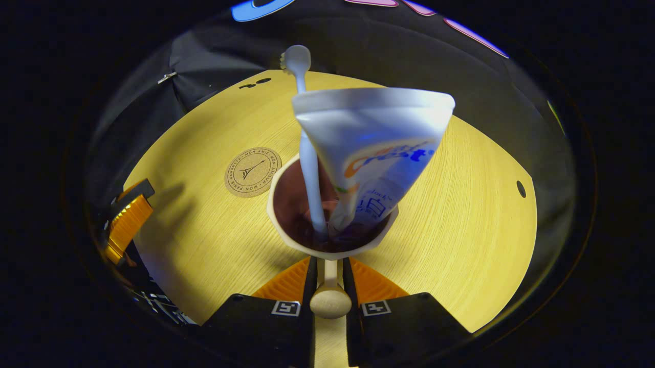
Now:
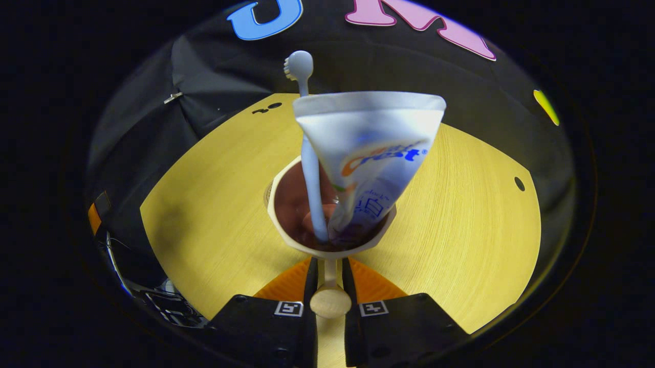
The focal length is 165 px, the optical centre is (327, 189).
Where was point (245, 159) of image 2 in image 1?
[219, 135]
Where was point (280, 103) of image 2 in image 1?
[270, 78]
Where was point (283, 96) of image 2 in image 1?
[274, 72]
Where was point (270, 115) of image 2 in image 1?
[259, 91]
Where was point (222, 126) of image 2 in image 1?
[208, 102]
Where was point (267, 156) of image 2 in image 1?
[241, 131]
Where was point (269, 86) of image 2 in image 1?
[261, 63]
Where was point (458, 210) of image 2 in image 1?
[451, 210]
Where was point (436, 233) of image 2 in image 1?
[421, 236]
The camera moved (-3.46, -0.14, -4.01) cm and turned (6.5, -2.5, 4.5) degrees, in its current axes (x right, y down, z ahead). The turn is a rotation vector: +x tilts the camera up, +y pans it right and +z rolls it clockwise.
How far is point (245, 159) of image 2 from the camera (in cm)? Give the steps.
In image 1: (219, 135)
Lens distortion: too large to triangulate
Depth ~ 33.1 cm
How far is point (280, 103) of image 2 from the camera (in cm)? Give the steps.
In image 1: (270, 78)
Lens distortion: too large to triangulate
Depth ~ 51.6 cm
